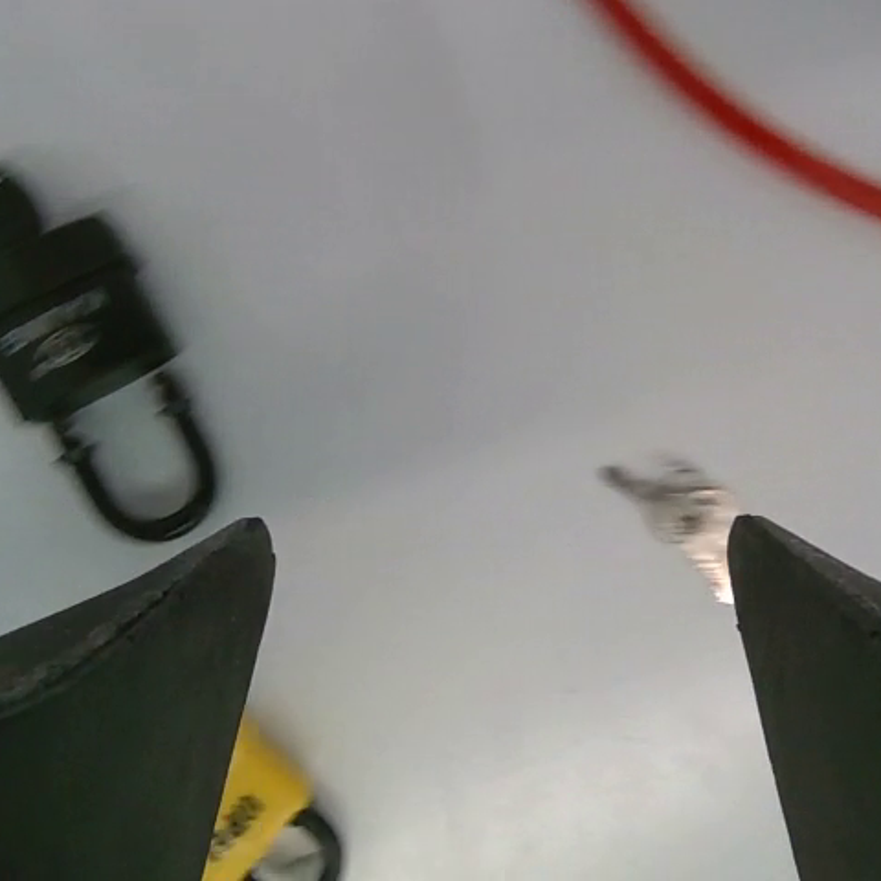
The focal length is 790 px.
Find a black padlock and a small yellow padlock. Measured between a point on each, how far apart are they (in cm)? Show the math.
Black padlock: at (52, 307), depth ≈ 24.0 cm
Small yellow padlock: at (267, 793), depth ≈ 23.8 cm
Gap in the image plane ≈ 16.2 cm
Depth gap = 24.0 − 23.8 = 0.2 cm
Total distance = √(gap in the image plane² + depth gap²) = √(16.2² + 0.2²) = 16.2 cm
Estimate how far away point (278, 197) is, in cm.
27.7
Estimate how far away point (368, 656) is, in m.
0.268
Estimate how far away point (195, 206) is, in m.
0.273
